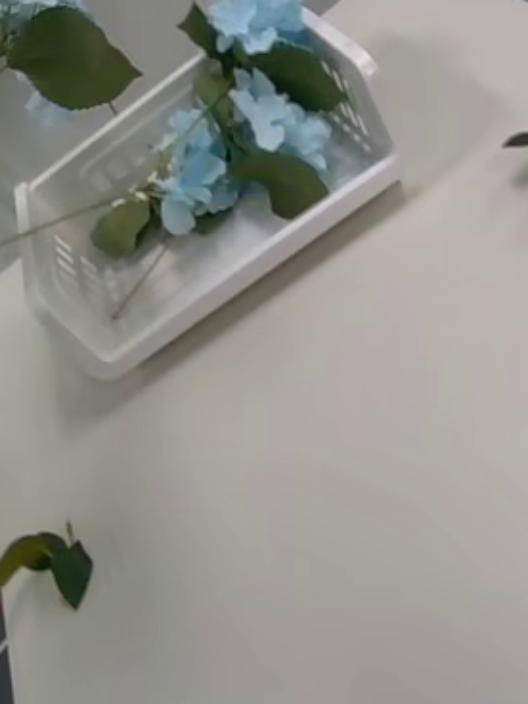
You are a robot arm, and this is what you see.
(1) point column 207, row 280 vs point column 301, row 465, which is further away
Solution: point column 207, row 280
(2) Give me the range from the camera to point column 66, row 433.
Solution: 0.732 m
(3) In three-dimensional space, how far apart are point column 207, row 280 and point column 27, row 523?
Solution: 0.281 m
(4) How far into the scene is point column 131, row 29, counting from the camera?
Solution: 2.219 m
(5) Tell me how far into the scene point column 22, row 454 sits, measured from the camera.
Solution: 0.749 m
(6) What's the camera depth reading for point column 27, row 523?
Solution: 0.684 m
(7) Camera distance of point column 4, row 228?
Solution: 2.432 m
